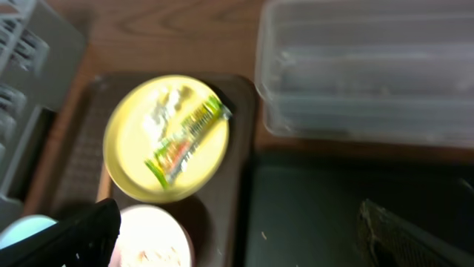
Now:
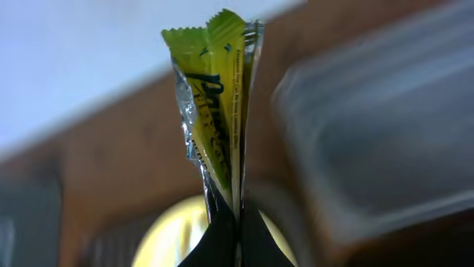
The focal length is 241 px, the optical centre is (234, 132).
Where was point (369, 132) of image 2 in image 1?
[320, 79]
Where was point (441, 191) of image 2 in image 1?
[341, 129]
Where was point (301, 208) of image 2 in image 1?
[250, 110]
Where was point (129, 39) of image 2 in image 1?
out of view
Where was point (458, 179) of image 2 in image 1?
[356, 125]
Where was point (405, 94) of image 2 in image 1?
[358, 63]
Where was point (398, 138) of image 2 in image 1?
[336, 89]
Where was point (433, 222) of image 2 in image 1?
[326, 145]
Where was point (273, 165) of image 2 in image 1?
[244, 78]
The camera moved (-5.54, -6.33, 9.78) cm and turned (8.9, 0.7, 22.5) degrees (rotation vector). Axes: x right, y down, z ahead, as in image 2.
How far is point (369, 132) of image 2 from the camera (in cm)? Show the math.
Match in image 1: (320, 79)
Lens distortion: small
Corrected for the turn = (320, 79) rotated by (-8.9, -0.7, -22.5) degrees = (295, 89)
Disparity in x = 295 - 369 = -74 px
Pixels from centre = 295 - 234 = 61 px
Depth = (focal length × move right - pixels from centre × move ahead) / disparity = (241 × (-5.54) - 61 × 9.78) / (-74) = (-1335.14 - 596.58) / (-74) = -1931.72 / (-74) = 26.1 cm
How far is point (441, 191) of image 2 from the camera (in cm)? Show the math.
Match in image 1: (341, 129)
Lens distortion: small
Corrected for the turn = (341, 129) rotated by (-8.9, -0.7, -22.5) degrees = (335, 126)
Disparity in x = 335 - 441 = -106 px
Pixels from centre = 335 - 234 = 101 px
Depth = (focal length × move right - pixels from centre × move ahead) / disparity = (241 × (-5.54) - 101 × 9.78) / (-106) = (-1335.14 - 987.78) / (-106) = -2322.92 / (-106) = 21.9 cm
